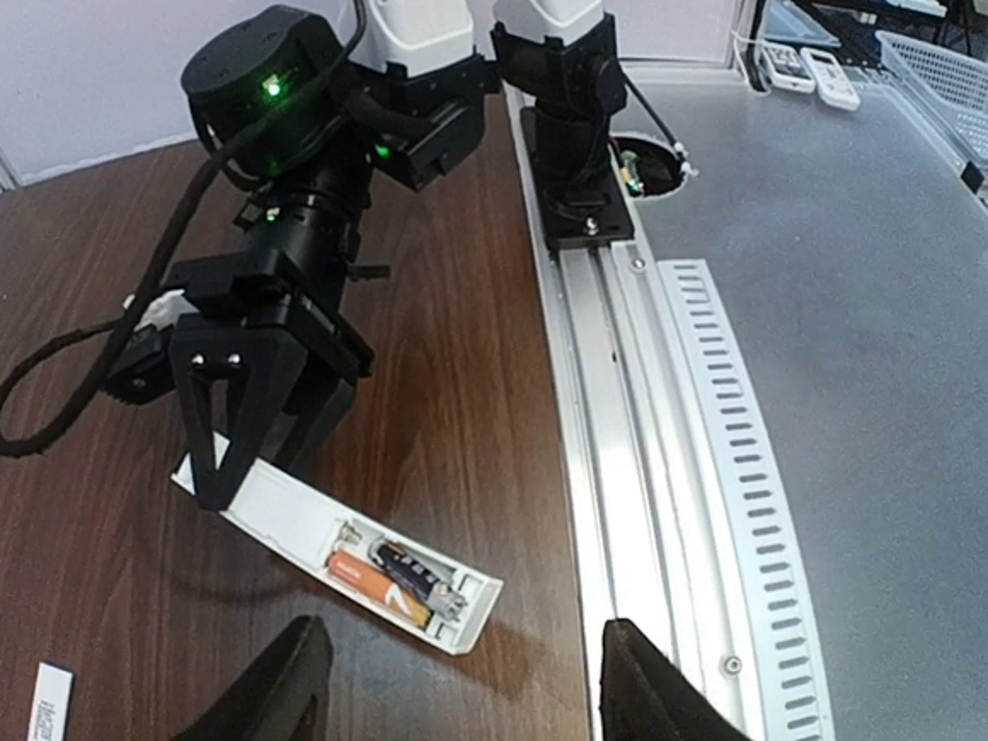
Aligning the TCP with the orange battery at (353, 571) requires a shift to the left.
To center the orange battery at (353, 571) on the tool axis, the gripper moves 39 millimetres left and 64 millimetres down.
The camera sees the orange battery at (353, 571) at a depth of 192 millimetres.
